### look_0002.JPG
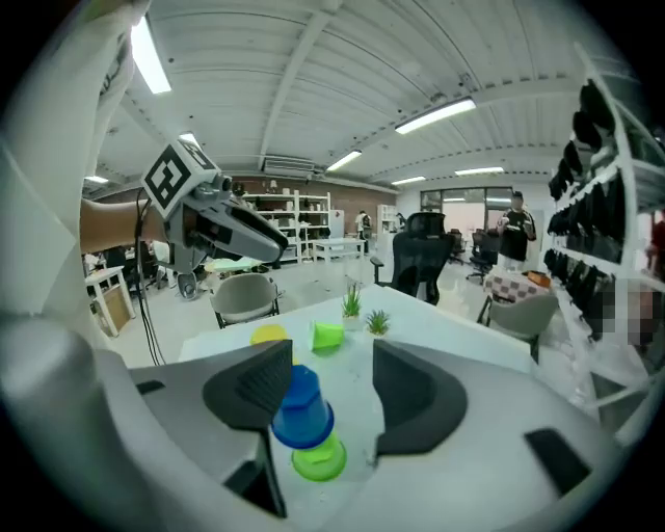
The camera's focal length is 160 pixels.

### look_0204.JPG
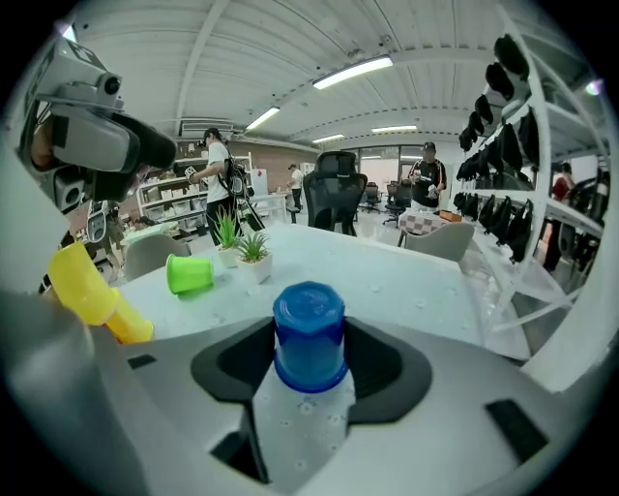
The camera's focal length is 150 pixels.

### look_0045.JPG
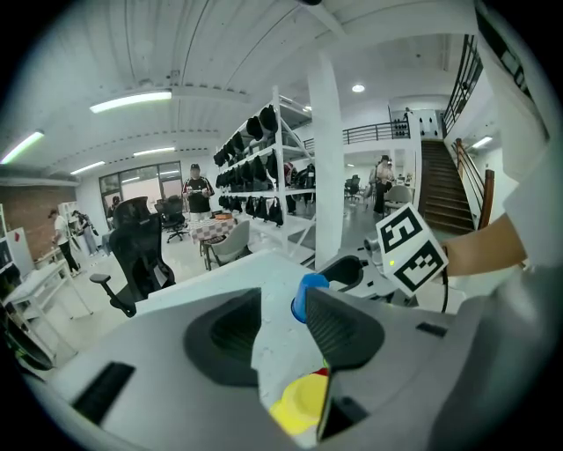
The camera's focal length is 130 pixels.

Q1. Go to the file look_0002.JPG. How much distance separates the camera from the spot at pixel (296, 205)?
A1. 4.03 metres or so.

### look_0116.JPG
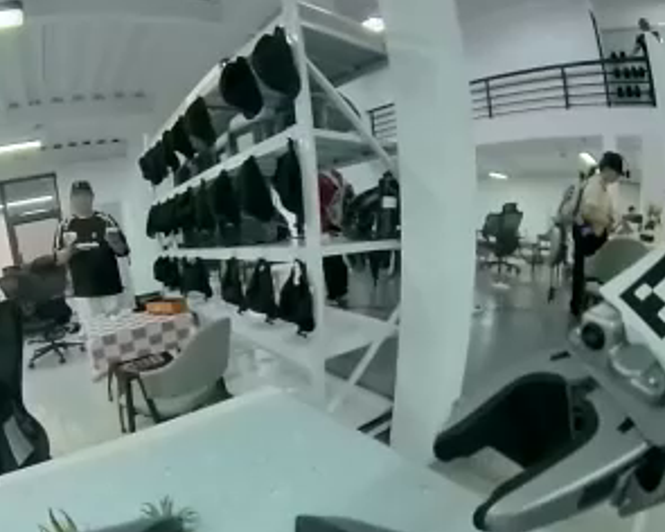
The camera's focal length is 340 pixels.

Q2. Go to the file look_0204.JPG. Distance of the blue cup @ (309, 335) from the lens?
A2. I'd estimate 0.07 metres.

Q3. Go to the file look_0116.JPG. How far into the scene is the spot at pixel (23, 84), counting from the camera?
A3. I'd estimate 2.37 metres.

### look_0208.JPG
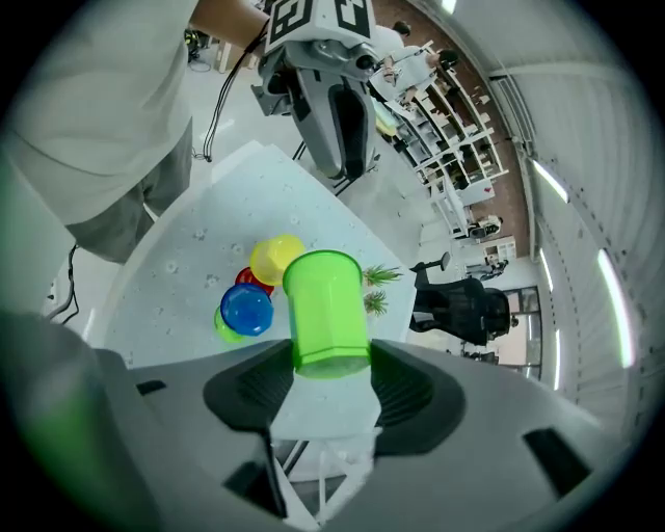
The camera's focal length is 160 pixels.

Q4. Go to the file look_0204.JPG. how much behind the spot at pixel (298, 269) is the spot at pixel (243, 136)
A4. Looks like 3.16 metres.

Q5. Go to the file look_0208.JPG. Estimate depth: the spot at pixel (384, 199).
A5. I'd estimate 2.12 metres.

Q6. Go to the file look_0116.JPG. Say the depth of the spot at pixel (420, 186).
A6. The spot at pixel (420, 186) sits about 1.41 metres away.

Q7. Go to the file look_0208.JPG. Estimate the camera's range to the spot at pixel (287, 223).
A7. That's 0.35 metres.

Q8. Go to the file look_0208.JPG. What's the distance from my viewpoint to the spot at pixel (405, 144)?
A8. Roughly 2.69 metres from the viewpoint.

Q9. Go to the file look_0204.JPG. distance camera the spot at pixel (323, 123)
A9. It's roughly 3.71 metres from the lens.

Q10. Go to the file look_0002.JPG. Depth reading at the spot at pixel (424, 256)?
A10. That's 1.04 metres.

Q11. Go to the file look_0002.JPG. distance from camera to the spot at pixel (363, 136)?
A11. Depth: 2.63 metres.

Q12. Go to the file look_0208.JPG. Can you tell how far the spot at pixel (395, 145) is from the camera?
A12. The camera is 2.80 metres from the spot at pixel (395, 145).

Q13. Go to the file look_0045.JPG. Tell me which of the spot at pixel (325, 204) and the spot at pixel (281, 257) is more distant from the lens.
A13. Farther: the spot at pixel (325, 204)

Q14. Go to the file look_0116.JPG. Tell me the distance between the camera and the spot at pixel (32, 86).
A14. That's 2.49 metres.

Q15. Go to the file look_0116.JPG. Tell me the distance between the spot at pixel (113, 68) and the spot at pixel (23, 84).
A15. Approximately 0.90 metres.

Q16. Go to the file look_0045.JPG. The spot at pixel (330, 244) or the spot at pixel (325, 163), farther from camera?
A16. It would be the spot at pixel (330, 244).

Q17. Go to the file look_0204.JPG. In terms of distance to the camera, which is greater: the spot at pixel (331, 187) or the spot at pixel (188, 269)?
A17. Looks like the spot at pixel (331, 187).

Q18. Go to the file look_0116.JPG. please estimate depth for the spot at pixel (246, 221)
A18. Somewhere near 1.84 metres.

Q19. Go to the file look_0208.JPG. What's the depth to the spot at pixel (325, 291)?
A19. Somewhere near 0.11 metres.

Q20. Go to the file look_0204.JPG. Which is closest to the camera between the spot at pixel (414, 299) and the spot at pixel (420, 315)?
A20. Closer: the spot at pixel (420, 315)

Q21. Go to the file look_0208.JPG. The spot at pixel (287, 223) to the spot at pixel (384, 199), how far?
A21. ~2.14 metres

